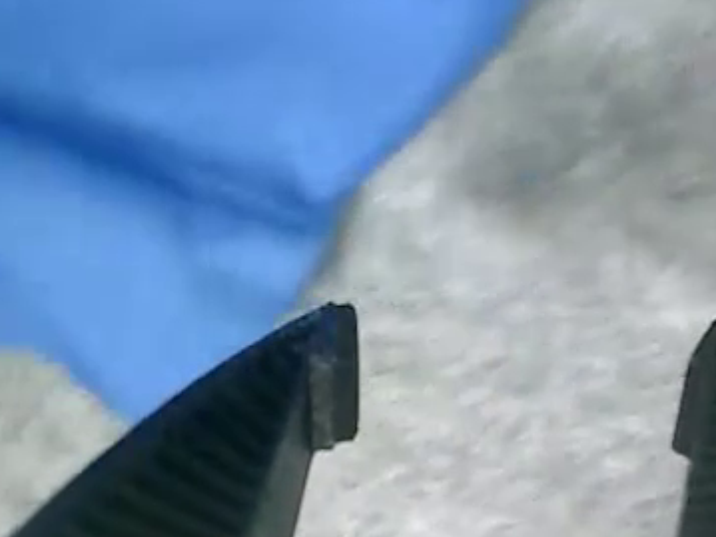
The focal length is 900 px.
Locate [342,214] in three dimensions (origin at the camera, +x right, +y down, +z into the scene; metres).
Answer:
(-0.003, -0.009, 0.149)

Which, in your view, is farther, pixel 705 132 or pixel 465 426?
pixel 465 426

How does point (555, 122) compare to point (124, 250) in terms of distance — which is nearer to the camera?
point (555, 122)

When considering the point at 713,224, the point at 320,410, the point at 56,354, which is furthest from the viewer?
the point at 56,354

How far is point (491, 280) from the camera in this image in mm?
154

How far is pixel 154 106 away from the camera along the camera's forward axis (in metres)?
0.141

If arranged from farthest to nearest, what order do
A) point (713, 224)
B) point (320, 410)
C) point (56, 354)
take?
point (56, 354), point (713, 224), point (320, 410)

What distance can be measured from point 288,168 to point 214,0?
2.9 cm

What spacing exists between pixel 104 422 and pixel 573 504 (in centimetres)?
9.5

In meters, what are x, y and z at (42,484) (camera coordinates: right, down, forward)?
(-0.064, 0.044, 0.196)

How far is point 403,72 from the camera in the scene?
133mm

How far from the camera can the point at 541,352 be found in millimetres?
163

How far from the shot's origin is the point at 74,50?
0.448ft

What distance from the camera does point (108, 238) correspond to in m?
0.157

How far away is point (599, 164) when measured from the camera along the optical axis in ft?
0.456

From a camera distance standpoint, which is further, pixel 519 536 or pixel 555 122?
pixel 519 536

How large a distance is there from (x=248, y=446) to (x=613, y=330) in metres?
0.079

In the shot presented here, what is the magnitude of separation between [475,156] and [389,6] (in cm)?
2.8

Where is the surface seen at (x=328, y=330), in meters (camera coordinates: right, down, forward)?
(-0.004, 0.009, 0.126)

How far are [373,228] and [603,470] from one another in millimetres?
71

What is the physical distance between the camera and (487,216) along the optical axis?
0.147 m

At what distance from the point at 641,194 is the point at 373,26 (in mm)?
51

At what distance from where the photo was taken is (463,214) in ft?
0.481
